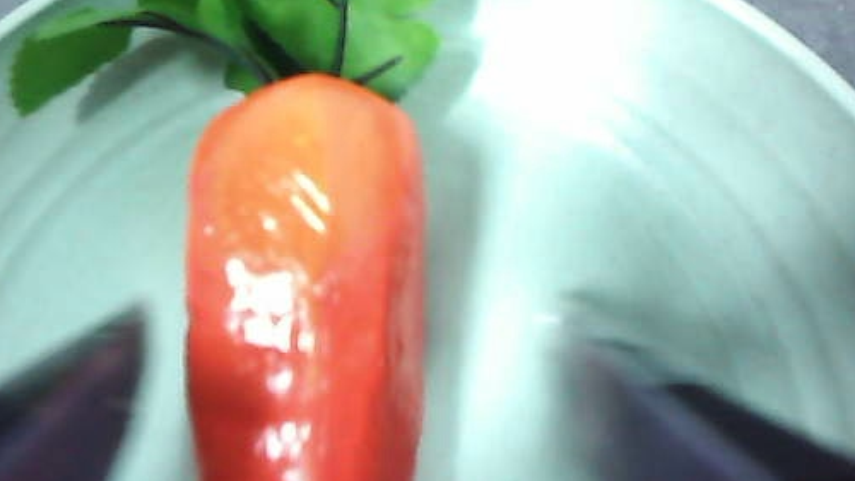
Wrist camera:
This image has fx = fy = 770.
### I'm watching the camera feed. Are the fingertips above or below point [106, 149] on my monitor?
Below.

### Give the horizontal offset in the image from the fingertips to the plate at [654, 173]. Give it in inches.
Right by 2.2 inches.

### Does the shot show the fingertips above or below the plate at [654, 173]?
Below.

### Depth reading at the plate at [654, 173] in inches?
Around 5.6 inches.

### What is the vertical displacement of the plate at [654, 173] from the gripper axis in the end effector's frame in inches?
Up by 0.8 inches.

